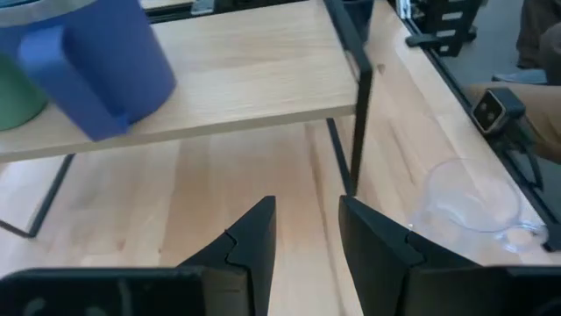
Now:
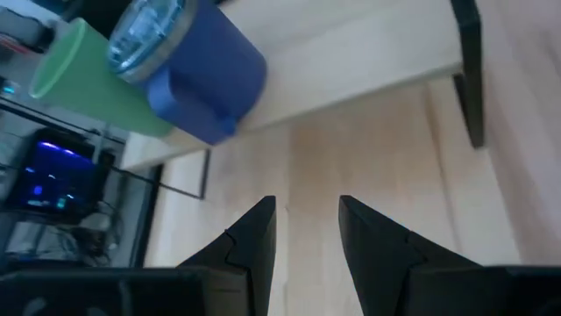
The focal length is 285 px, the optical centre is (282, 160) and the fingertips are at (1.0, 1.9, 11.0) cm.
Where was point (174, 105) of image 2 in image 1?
[62, 67]
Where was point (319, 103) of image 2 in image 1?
[224, 120]
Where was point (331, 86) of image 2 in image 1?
[238, 108]
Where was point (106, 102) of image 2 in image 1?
out of view
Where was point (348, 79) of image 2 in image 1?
[257, 104]
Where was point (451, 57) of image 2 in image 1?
[347, 99]
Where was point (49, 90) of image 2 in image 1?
out of view
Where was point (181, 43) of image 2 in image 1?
[84, 8]
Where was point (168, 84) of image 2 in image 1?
[59, 41]
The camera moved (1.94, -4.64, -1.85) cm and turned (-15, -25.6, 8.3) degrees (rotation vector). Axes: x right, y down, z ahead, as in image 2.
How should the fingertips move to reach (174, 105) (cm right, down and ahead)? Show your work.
In image 1: (62, 67)
Lens distortion: small
Without the rotation = (62, 67) rotated by (15, 25.6, -8.3) degrees = (196, 27)
Shift in y = 27 - 105 = -78 px
Pixels from centre = 27 - 160 = -133 px
Depth = (focal length × move down - pixels from centre × move ahead) / shift = (285 × (-4.64) - (-133) × (-1.85)) / (-78) = (-1322.4 - 246.05) / (-78) = -1568.45 / (-78) = 20.1 cm
Right of the camera = (x - centre x) × depth / focal length = (174 - 282) × 20.1 / 285 = -7.6 cm
Down from the camera = (y - centre y) × depth / focal length = (105 - 160) × 20.1 / 285 = -3.9 cm
Offset = (right, down, depth) - fingertips = (-7.6, -3.9, 20.1) - (1.0, 1.9, 11.0) = (-8.6, -5.8, 9.1) cm
Would closing now pinch that exact spot? no
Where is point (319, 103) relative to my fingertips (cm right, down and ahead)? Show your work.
In image 1: (224, 120)
Lens distortion: small
Without the rotation = (224, 120) rotated by (15, 25.6, -8.3) degrees = (343, 38)
Shift in y = 38 - 103 = -65 px
Pixels from centre = 38 - 160 = -122 px
Depth = (focal length × move down - pixels from centre × move ahead) / shift = (285 × (-4.64) - (-122) × (-1.85)) / (-65) = (-1322.4 - 225.7) / (-65) = -1548.1 / (-65) = 23.8 cm
Right of the camera = (x - centre x) × depth / focal length = (319 - 282) × 23.8 / 285 = 3.1 cm
Down from the camera = (y - centre y) × depth / focal length = (103 - 160) × 23.8 / 285 = -4.8 cm
Offset = (right, down, depth) - fingertips = (3.1, -4.8, 23.8) - (1.0, 1.9, 11.0) = (2.1, -6.7, 12.8) cm
Would closing now pinch that exact spot? no
